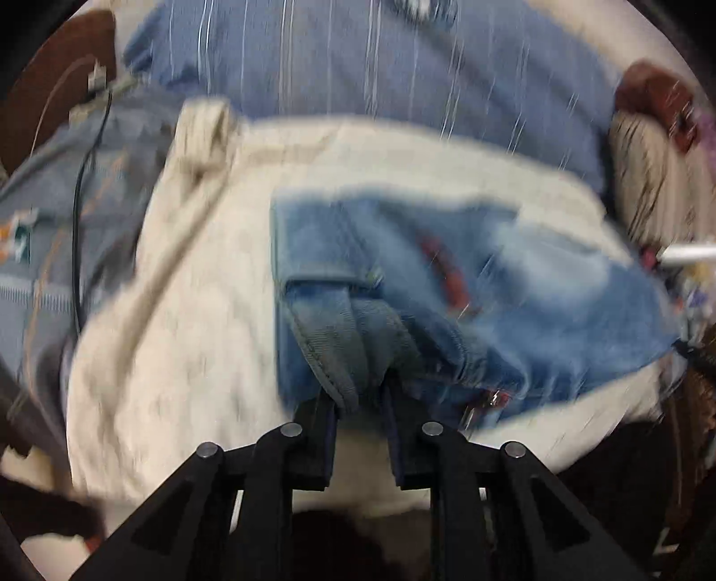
### At which pixel can you see the cream sheet, and how far away, in centimeters? It may not be in the frame, in which case answer "n/a".
(188, 322), 19.1 centimeters

